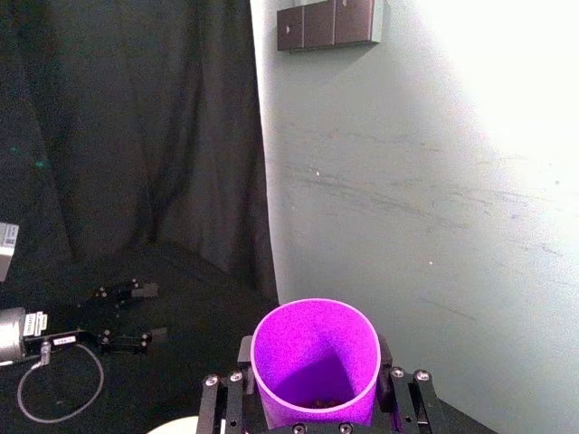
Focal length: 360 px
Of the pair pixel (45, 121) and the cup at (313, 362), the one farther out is pixel (45, 121).
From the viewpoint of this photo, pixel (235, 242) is 1.023 m away.
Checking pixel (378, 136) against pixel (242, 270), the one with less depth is pixel (378, 136).
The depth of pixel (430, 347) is 0.794 m.
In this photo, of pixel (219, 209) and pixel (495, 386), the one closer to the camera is pixel (495, 386).
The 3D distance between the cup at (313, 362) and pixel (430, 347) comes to 0.733 m.
